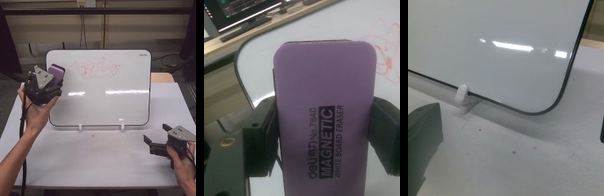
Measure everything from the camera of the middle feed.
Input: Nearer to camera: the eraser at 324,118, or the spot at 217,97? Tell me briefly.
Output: It looks like the eraser at 324,118 is nearer.
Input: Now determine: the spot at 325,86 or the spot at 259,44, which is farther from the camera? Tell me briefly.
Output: The spot at 259,44, by depth.
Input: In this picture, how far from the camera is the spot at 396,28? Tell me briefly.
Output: It's roughly 196 mm from the lens.
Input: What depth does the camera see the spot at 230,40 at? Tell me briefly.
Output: Estimated at 1411 mm.
